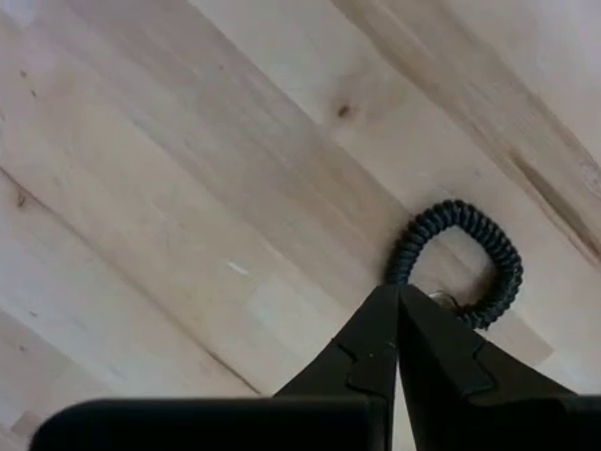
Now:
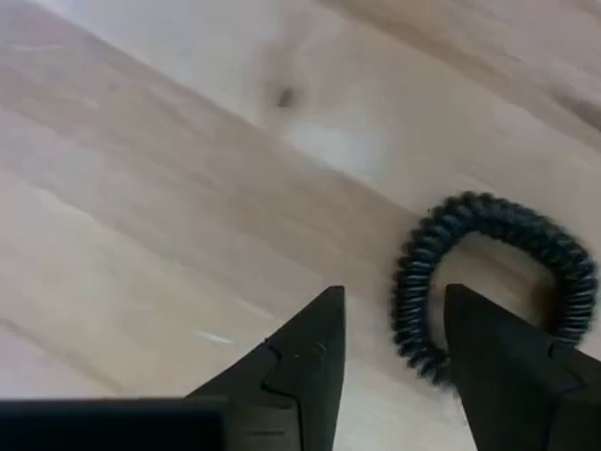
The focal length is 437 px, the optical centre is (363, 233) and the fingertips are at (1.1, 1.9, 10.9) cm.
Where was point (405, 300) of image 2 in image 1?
[393, 274]
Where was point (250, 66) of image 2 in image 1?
[325, 84]
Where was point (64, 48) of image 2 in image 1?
[191, 30]
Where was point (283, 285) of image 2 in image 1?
[304, 240]
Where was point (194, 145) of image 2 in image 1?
[269, 125]
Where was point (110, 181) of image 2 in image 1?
[195, 134]
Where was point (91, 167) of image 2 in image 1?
[184, 121]
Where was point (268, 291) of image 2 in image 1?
[291, 242]
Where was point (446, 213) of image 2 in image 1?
[435, 213]
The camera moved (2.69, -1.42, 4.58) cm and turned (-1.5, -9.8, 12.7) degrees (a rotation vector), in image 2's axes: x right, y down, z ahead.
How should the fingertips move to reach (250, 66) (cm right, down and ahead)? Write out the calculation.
Same point in image 1: (325, 84)
Lens distortion: small
Without the rotation = (325, 84) rotated by (1.5, 9.8, -12.7) degrees = (366, 76)
Parallax in x = 366 − 250 = 116 px
Pixels from centre = 366 − 363 = 3 px
Depth = (focal length × move right − pixels from centre × move ahead) / parallax = (437 × 2.69 − 3 × 4.58) / 116 = (1175.53 − 13.74) / 116 = 1161.79 / 116 = 10.0 cm
Right of the camera = (x − centre x) × depth / focal length = (250 − 363) × 10.0 / 437 = -2.6 cm
Down from the camera = (y − centre y) × depth / focal length = (66 − 233) × 10.0 / 437 = -3.8 cm
From the fingertips = (right, down, depth) − fingertips = (-2.6, -3.8, 10.0) − (1.1, 1.9, 10.9) = (-3.7, -5.7, -0.9) cm
Would the fingertips close on that exact spot? no
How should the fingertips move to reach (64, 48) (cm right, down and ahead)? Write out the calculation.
Same point in image 1: (191, 30)
Lens distortion: small
Without the rotation = (191, 30) rotated by (1.5, 9.8, -12.7) degrees = (232, 61)
Parallax in x = 232 − 64 = 168 px
Pixels from centre = 232 − 363 = -131 px
Depth = (focal length × move right − pixels from centre × move ahead) / parallax = (437 × 2.69 − (-131) × 4.58) / 168 = (1175.53 − (-599.98)) / 168 = 1775.51 / 168 = 10.6 cm
Right of the camera ≈ -7.4 cm
Down from the camera ≈ -4.6 cm
From the fingertips = (right, down, depth) − fingertips = (-7.4, -4.6, 10.6) − (1.1, 1.9, 10.9) = (-8.5, -6.5, -0.3) cm
Would the fingertips close on that exact spot? no
